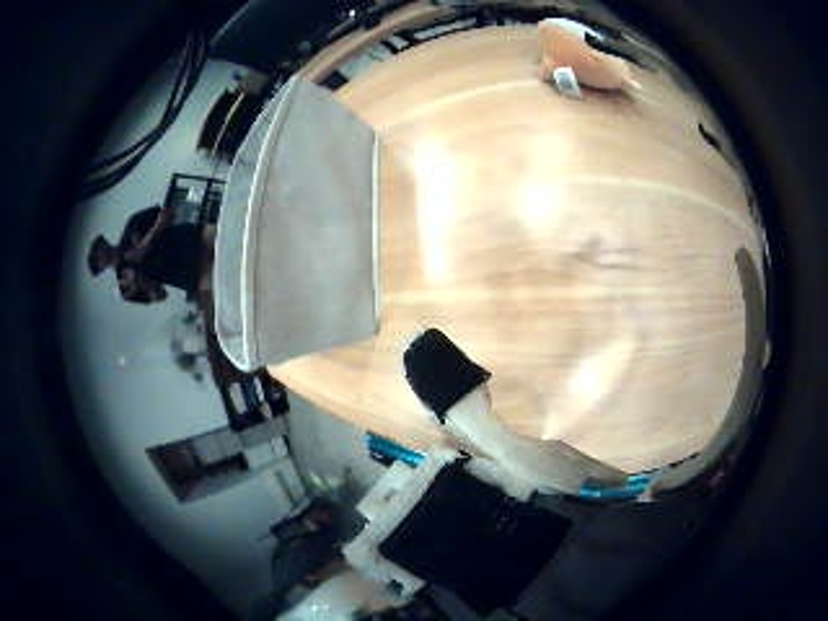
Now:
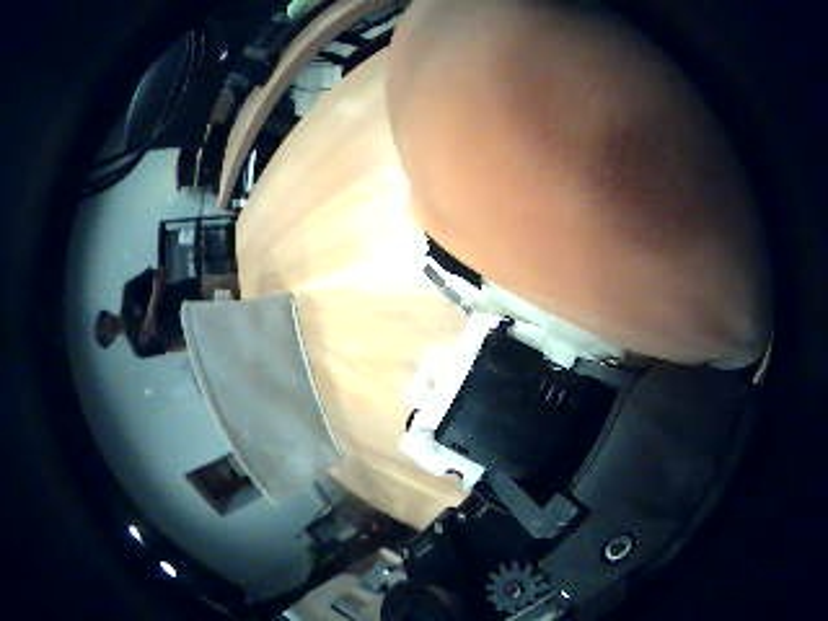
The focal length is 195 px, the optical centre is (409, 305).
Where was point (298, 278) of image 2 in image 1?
[392, 116]
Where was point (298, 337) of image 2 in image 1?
[374, 159]
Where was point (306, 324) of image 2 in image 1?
[390, 145]
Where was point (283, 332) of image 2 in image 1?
[364, 144]
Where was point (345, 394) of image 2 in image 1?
[433, 187]
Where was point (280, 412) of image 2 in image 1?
[336, 201]
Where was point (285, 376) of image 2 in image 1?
[355, 175]
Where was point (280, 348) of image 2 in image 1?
[359, 151]
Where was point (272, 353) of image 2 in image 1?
[352, 148]
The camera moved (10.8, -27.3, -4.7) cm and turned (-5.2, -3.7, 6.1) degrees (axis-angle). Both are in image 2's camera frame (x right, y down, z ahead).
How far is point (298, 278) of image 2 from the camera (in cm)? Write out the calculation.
Same point in image 1: (392, 116)
Lens distortion: too large to triangulate
Depth ≈ 24.8 cm
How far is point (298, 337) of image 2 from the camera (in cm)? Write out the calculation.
Same point in image 1: (374, 159)
Lens distortion: too large to triangulate
Depth ≈ 26.8 cm
